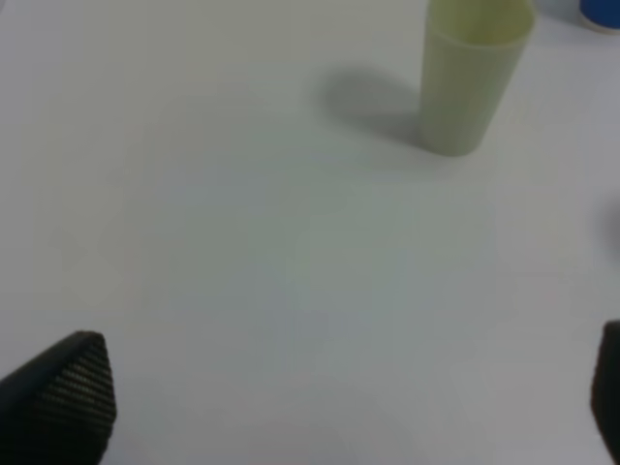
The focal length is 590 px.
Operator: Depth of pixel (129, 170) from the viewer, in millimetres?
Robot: 463 mm
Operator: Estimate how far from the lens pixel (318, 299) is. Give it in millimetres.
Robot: 386 mm
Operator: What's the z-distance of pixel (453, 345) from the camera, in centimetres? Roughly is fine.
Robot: 36 cm
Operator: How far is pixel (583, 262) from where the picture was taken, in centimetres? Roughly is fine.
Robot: 40 cm
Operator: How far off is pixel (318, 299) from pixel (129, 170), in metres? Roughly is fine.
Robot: 0.19 m
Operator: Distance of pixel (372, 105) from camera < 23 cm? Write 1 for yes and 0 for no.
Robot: 0
